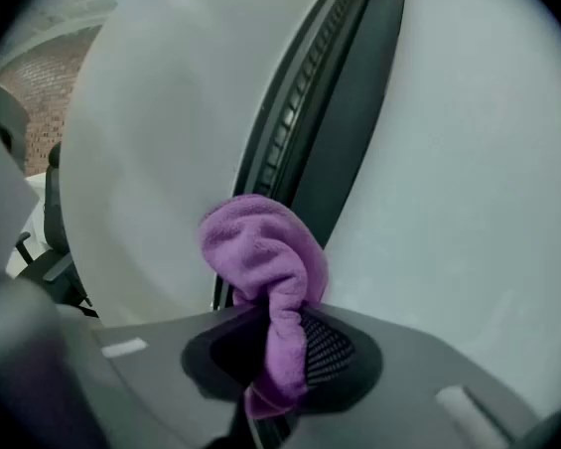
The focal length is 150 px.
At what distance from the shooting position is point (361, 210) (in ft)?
0.376

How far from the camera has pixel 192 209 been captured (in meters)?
0.174

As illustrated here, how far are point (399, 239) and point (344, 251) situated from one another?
0.050 meters

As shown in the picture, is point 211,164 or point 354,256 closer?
point 354,256

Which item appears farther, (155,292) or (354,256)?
(155,292)

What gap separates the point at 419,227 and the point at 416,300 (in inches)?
1.76

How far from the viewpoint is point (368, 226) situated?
10.7cm

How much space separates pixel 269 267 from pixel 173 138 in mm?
175

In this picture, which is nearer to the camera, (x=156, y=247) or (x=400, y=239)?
(x=400, y=239)

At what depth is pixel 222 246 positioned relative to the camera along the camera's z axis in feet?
0.314

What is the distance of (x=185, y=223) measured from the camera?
178mm

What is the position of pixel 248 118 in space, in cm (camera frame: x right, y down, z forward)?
(-3.7, -12.2, 15.1)

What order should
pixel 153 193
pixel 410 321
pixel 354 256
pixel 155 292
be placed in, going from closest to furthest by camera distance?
1. pixel 410 321
2. pixel 354 256
3. pixel 153 193
4. pixel 155 292

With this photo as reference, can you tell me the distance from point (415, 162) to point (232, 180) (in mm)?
179

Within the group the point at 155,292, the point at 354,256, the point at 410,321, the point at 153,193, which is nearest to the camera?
the point at 410,321

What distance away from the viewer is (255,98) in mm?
143

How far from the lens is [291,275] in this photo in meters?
0.091

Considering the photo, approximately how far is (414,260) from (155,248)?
28.4 cm

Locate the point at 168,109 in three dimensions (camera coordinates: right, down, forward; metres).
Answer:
(-0.125, -0.127, 0.120)

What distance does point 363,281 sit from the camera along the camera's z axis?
10.2cm

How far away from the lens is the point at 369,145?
0.112 metres

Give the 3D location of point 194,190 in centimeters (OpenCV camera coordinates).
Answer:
(-10.5, -4.2, 16.7)

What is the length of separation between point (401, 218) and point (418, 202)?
15 millimetres
